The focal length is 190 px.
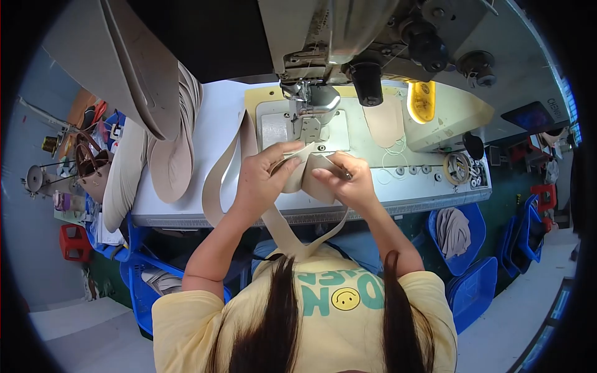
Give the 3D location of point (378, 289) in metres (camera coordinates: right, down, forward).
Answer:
(0.117, 0.139, 0.220)

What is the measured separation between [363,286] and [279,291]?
0.116 m

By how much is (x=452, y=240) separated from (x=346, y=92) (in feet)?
4.115

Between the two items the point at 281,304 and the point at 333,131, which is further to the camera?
the point at 333,131

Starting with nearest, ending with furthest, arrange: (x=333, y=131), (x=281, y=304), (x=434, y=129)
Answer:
(x=281, y=304)
(x=434, y=129)
(x=333, y=131)

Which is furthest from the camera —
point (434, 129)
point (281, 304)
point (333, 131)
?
point (333, 131)

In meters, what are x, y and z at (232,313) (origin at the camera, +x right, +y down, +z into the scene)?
(-0.075, 0.150, 0.187)

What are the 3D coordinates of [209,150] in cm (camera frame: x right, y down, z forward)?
(-21.9, -10.1, 45.0)

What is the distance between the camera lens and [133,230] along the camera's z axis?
42.9cm

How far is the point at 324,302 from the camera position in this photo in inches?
8.35

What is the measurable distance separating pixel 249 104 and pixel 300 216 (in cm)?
29.6

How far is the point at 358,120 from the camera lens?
417 millimetres

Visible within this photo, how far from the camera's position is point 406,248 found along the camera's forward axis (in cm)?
30.5

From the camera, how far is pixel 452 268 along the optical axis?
0.892 meters

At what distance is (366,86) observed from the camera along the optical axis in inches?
4.46

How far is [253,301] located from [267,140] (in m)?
0.329

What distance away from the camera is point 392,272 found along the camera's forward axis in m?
0.243

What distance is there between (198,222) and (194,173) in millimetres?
122

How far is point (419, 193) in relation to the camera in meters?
0.403

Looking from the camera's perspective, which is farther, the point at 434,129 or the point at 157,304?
the point at 434,129

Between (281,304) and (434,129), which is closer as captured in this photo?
(281,304)

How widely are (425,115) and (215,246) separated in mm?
336

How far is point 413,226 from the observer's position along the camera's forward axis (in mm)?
1124
